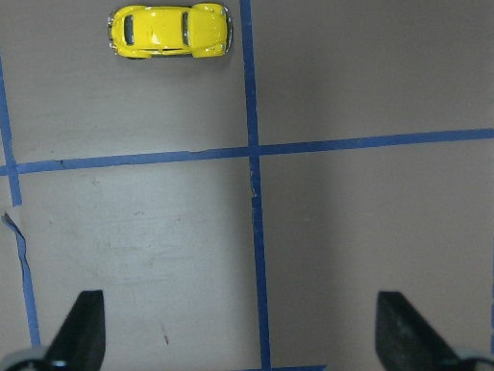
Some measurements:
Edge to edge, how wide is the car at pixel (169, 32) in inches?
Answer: The physical width of the car at pixel (169, 32) comes out to 1.7 inches.
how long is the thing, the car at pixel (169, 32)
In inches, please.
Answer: The true length of the car at pixel (169, 32), not its pixel size, is 4.5 inches.
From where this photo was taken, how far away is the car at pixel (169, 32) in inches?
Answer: Relative to the camera, the car at pixel (169, 32) sits at a depth of 15.4 inches.
